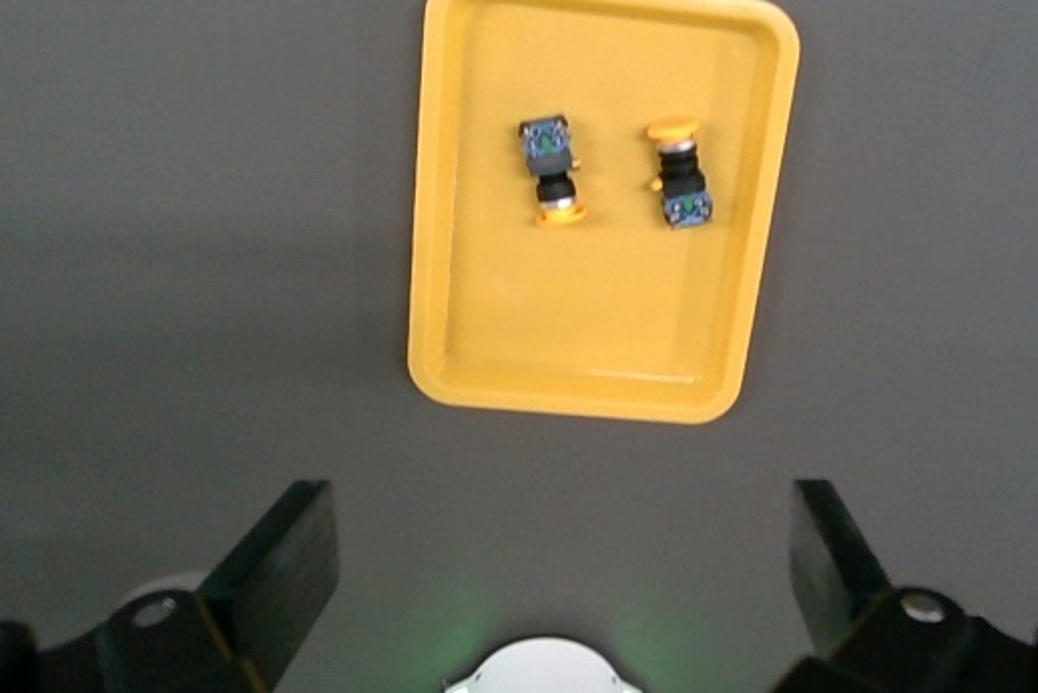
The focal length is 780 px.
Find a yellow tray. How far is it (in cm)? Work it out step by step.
Pixel: (615, 316)
Opposite edges: (418, 181), (772, 211)
Size in pixels = √((772 − 418)² + (211 − 181)²) = 355 px
Actual size ≈ 26.6 cm
Distance from the camera = focal length × actual size ÷ size in pixels = 780 × 26.6 ÷ 355 = 58.4 cm
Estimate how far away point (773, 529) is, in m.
0.699
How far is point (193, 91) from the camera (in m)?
0.573
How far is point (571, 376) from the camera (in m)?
0.645
